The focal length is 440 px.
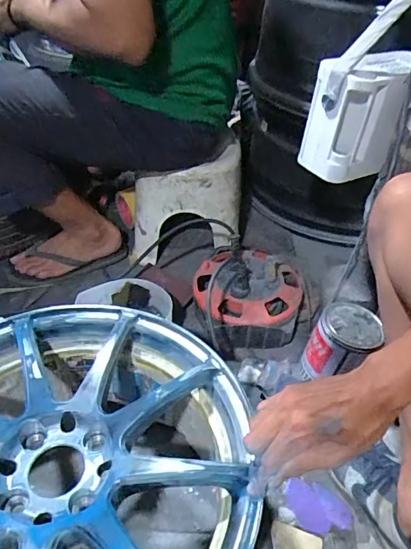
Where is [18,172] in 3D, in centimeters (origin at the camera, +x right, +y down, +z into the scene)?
(-32.1, -17.4, 75.7)

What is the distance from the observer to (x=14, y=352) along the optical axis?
23.01 inches

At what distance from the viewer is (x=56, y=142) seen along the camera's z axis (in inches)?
29.56

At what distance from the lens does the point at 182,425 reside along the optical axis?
0.657 m

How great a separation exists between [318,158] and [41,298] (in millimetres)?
584

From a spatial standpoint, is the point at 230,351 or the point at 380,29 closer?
the point at 380,29

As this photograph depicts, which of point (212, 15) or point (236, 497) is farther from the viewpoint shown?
point (212, 15)

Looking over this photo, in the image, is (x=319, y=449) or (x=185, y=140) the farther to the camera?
(x=185, y=140)

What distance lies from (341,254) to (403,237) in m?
0.582

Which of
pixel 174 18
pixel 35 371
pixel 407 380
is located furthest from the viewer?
pixel 174 18

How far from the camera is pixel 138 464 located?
0.451 metres

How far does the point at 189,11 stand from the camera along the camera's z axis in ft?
2.184

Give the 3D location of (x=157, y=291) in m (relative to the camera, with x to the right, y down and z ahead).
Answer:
(-0.087, 0.031, 0.804)

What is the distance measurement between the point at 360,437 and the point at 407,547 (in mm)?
259

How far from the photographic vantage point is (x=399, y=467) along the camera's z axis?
1.843 feet

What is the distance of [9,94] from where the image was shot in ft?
2.197

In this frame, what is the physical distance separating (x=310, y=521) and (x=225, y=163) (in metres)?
0.624

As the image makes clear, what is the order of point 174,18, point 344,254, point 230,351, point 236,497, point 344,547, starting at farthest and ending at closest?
1. point 344,254
2. point 230,351
3. point 174,18
4. point 344,547
5. point 236,497

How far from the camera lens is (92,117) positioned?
72.7 cm

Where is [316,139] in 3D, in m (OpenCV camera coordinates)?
(0.175, -0.213, 0.707)

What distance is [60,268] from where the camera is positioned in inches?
35.48

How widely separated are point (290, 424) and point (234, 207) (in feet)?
1.926

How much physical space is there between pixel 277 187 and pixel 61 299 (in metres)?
0.581
